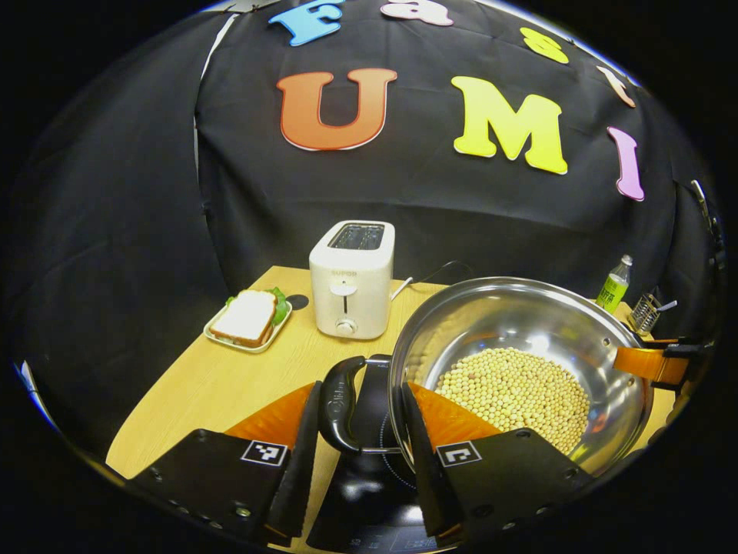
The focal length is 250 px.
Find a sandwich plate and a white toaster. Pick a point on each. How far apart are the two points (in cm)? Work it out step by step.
Sandwich plate: pixel (219, 339), depth ≈ 33.1 cm
White toaster: pixel (352, 252), depth ≈ 34.3 cm
Gap across the image ≈ 26.3 cm
Depth gap = 34.3 - 33.1 = 1.2 cm
Distance = √(gap across the image² + depth gap²) = √(26.3² + 1.2²) = 26.3 cm
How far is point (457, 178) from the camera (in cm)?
52.7
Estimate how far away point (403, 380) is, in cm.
14.4
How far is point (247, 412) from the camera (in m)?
0.24
